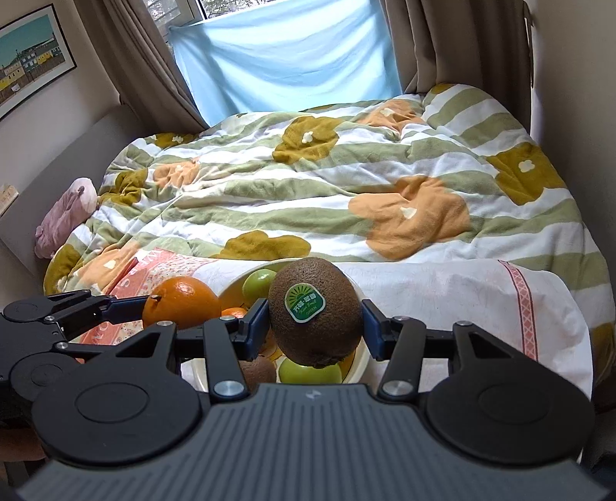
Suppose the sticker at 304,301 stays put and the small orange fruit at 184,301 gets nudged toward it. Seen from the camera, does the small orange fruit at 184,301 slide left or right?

right

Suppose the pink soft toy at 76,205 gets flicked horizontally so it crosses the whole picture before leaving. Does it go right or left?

right

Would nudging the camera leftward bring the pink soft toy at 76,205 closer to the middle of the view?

yes

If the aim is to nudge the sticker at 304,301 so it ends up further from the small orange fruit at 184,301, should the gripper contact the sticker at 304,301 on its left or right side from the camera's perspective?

left

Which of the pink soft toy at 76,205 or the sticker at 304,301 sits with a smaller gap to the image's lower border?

the sticker

